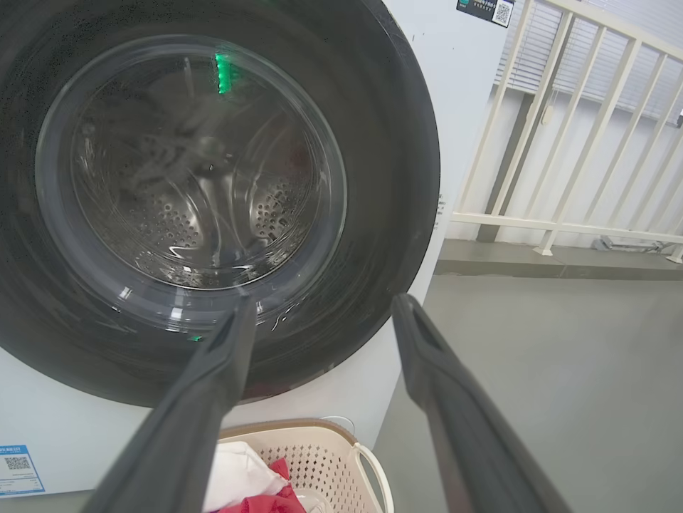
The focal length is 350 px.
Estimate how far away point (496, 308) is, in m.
1.389
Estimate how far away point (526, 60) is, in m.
1.408
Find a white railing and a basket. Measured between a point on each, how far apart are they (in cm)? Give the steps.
White railing: pixel (659, 168), depth ≈ 184.9 cm
Basket: pixel (321, 451), depth ≈ 57.1 cm
Difference in the image plane ≈ 206.4 cm
Depth difference = 184.9 - 57.1 = 127.8 cm
Distance = sqrt(difference in the image plane^2 + depth difference^2) = sqrt(206.4^2 + 127.8^2) = 242.8 cm
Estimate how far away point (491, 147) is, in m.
1.697
